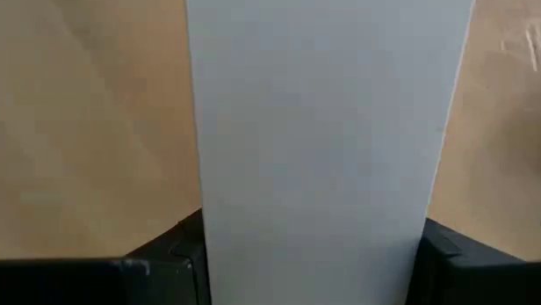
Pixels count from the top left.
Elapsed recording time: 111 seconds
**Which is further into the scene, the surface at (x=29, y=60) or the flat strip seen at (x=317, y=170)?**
the surface at (x=29, y=60)

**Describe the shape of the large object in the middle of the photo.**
It is a long, flat shape with straight sides that narrows towards the bottom.

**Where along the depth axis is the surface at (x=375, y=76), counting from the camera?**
5.1cm

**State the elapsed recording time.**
111 seconds

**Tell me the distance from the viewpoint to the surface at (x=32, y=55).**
10.3cm

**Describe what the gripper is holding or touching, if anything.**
It appears to be holding a flat, plain grey object between its jaws.

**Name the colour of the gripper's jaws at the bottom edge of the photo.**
Black

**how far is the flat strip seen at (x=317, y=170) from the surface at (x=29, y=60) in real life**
11.4cm

